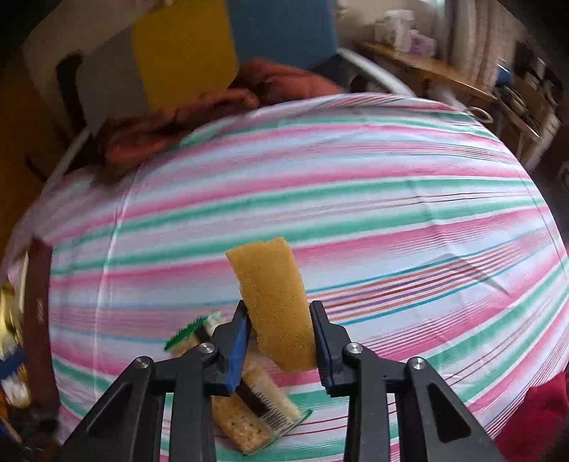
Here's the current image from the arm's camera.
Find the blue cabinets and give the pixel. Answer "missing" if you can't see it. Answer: missing
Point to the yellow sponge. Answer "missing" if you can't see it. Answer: 273,302
